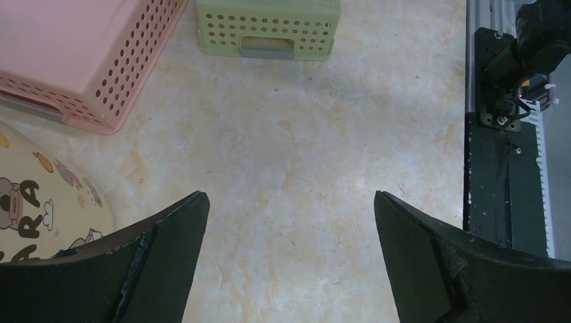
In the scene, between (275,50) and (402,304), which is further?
(275,50)

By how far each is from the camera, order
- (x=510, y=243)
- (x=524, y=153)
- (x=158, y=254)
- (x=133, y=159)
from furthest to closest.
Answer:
(x=524, y=153)
(x=510, y=243)
(x=133, y=159)
(x=158, y=254)

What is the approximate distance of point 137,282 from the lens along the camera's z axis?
82 millimetres

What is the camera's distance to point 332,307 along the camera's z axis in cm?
35.2

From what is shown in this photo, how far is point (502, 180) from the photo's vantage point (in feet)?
1.427

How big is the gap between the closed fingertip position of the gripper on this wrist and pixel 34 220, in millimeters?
179

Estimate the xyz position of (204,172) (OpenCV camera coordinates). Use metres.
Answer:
(-0.113, 0.015, 0.383)

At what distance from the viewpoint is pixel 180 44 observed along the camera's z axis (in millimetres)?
438

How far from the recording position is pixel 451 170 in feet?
1.419

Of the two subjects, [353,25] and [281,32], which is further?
[353,25]

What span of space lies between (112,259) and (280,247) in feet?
1.013

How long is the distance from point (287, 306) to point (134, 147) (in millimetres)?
280

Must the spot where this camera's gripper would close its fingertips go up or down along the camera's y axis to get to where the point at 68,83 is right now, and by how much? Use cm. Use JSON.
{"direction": "up", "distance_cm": 10.4}

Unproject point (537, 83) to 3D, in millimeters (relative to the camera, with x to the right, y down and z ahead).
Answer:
(433, -137, 503)

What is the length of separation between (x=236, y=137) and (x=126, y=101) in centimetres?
15.4

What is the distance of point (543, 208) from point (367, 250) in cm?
28.3

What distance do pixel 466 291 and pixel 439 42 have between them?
0.546 m

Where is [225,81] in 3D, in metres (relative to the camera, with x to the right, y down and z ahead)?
(-0.095, -0.118, 0.428)

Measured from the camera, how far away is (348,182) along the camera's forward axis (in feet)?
1.329

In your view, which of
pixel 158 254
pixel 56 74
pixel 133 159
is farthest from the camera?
pixel 133 159

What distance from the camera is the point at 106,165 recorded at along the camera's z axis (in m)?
0.369

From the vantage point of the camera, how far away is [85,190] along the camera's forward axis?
0.923 feet

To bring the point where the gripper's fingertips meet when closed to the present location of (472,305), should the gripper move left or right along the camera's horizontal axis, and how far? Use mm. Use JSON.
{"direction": "right", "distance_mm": 43}

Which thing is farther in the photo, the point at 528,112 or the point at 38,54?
the point at 528,112

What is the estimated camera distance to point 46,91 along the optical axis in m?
0.321

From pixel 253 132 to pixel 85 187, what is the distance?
20.6cm

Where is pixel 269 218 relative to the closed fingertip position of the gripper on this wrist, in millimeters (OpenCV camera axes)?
(-27, 54, 226)
